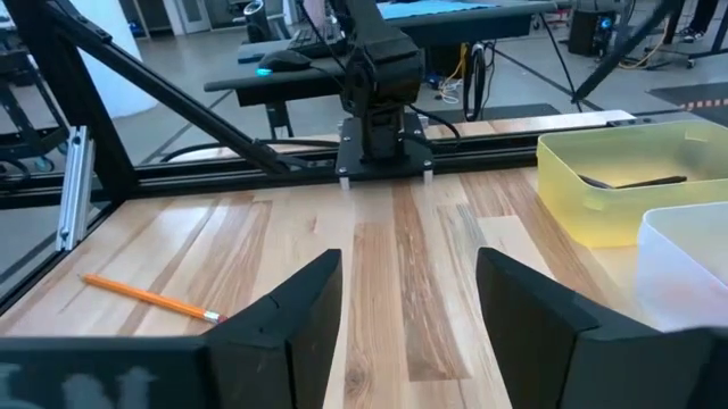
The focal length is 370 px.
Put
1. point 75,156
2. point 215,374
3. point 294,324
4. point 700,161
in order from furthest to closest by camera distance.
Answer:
point 75,156 → point 700,161 → point 294,324 → point 215,374

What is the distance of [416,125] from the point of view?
56.0 cm

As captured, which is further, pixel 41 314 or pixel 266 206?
pixel 266 206

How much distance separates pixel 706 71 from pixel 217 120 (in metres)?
4.738

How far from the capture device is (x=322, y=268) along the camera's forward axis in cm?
9.2

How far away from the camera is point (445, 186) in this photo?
1.509 ft

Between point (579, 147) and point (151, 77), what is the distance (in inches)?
19.61

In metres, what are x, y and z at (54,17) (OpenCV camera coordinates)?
(-0.330, -0.200, 0.383)

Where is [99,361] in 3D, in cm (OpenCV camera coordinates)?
(-2.5, 1.4, 3.4)

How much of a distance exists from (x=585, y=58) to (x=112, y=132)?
481.2 centimetres

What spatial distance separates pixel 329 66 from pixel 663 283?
2.331 ft

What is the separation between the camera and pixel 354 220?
1.362 feet

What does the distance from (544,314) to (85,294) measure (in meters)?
0.419

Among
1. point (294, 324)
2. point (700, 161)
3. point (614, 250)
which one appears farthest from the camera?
point (700, 161)

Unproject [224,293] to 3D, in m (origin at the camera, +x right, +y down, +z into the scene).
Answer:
(-0.132, 0.079, 0.335)

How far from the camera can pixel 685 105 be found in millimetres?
2812

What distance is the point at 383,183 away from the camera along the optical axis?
0.483 meters

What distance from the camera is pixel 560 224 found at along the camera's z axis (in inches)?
14.73

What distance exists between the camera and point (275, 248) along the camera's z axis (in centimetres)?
38.5

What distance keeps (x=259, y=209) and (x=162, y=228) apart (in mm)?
117

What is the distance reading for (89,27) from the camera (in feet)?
1.303

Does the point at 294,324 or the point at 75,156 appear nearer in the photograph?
the point at 294,324
